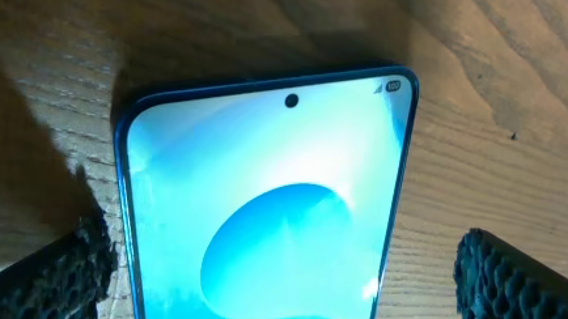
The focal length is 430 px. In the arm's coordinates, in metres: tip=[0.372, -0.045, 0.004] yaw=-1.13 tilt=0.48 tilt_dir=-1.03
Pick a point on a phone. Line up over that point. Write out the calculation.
Phone: pixel (261, 162)
Going straight down, the gripper lands at: (255, 224)
Offset right in the image ≈ 0.001 m
Offset up in the image ≈ 0.017 m
Image right, in the arm's axes = (cos(yaw), sin(yaw)) = (cos(-1.13), sin(-1.13)) = (0.427, -0.904)
Image up, in the arm's axes = (-sin(yaw), cos(yaw)) = (0.904, 0.427)
Move = offset right × image right + offset up × image up = 0.001 × (0.427, -0.904) + 0.017 × (0.904, 0.427) = (0.016, 0.006) m
Goal = tip + move = (0.372, -0.045) + (0.016, 0.006) = (0.388, -0.039) m
Distance to move = √(0.016² + 0.006²) = 0.017 m
Lined up to begin with (within 0.02 m)? 0.017 < 0.02, so yes
